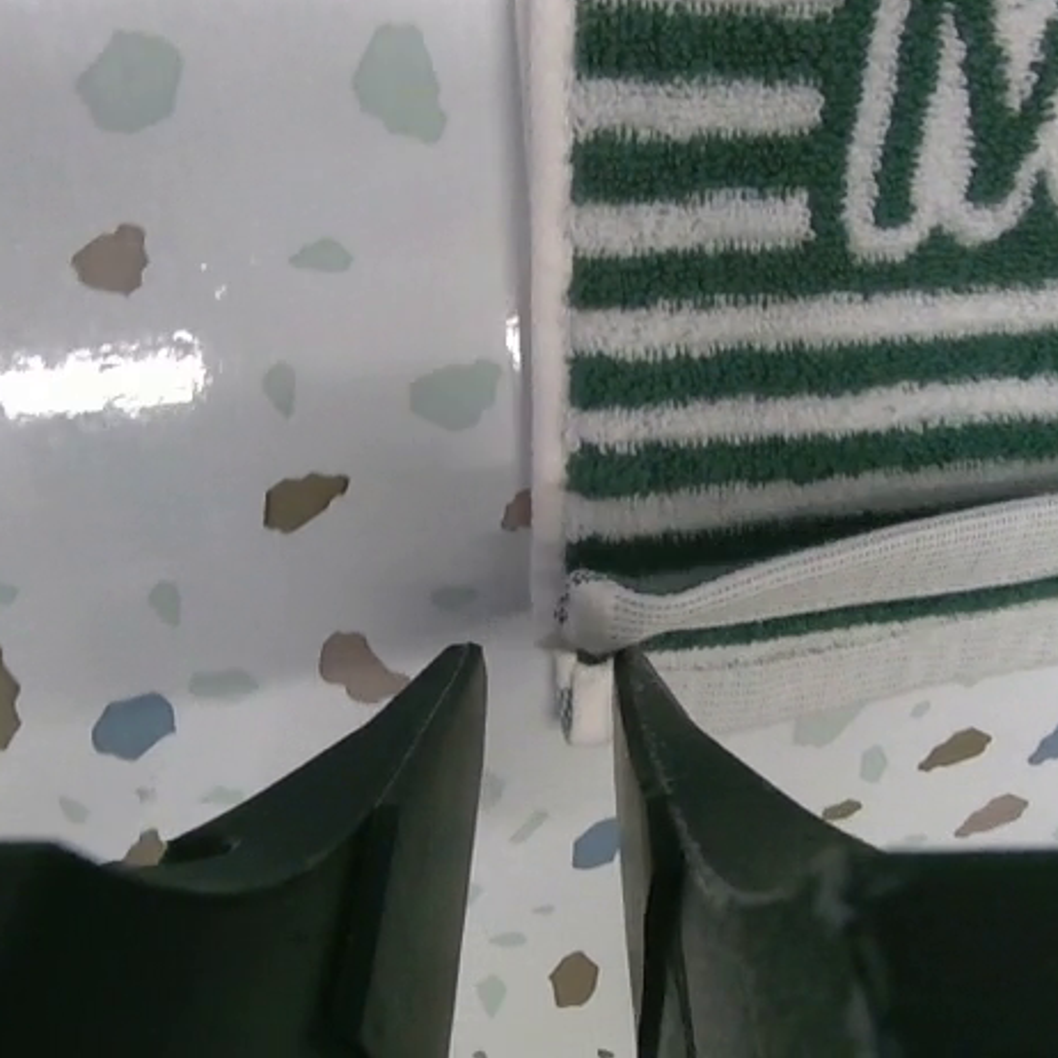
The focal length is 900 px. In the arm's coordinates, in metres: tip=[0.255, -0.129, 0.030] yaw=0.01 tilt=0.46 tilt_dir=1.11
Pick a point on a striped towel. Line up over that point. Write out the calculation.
Striped towel: at (924, 362)
Spot straight below the gripper: (524, 602)
Error right in the picture ≈ 0.068 m
Error up in the picture ≈ 0.044 m
Picture right, in the arm's axes = (cos(yaw), sin(yaw)) = (cos(0.01), sin(0.01)) = (1.000, 0.010)
Picture up, in the arm's axes = (-sin(yaw), cos(yaw)) = (-0.010, 1.000)
Move = error right · picture right + error up · picture up = 0.068 · (1.000, 0.010) + 0.044 · (-0.010, 1.000) = (0.068, 0.045) m
Goal = tip + move = (0.255, -0.129) + (0.068, 0.045) = (0.323, -0.084) m
Distance to move = √(0.068² + 0.045²) = 0.082 m
Lined up before moving (within 0.02 m)? 0.082 ≥ 0.02, so no
